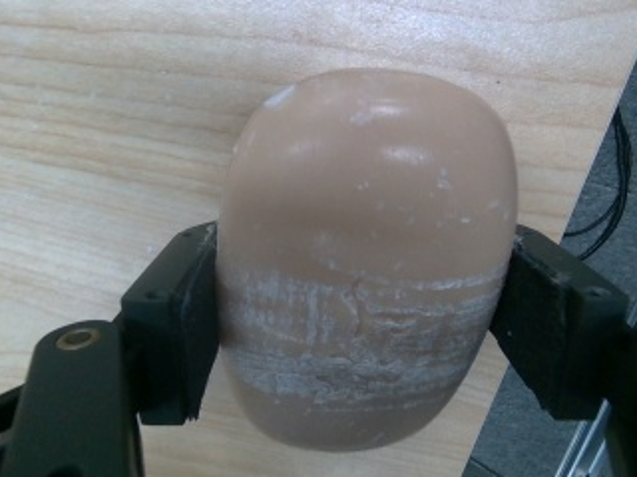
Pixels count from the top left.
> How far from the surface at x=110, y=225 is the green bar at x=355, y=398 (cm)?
not in this picture
